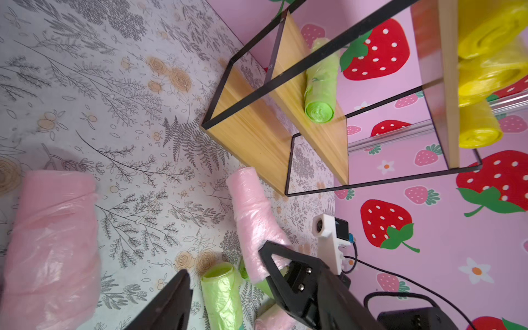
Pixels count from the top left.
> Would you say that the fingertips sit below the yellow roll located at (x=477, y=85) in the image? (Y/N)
Y
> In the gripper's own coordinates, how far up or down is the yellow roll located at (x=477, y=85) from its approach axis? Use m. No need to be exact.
up 0.08 m
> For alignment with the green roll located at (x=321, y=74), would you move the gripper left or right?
right
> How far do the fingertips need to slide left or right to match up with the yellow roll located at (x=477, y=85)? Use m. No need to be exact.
right 0.24 m
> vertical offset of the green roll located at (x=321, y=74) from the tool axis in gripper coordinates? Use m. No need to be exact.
up 0.08 m
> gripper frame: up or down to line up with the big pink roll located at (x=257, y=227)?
down
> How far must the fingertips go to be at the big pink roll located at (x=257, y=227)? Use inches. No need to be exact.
around 6 in
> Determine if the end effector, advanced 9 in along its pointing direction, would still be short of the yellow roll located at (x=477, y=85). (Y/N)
N
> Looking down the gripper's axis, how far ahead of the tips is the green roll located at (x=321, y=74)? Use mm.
around 257 mm
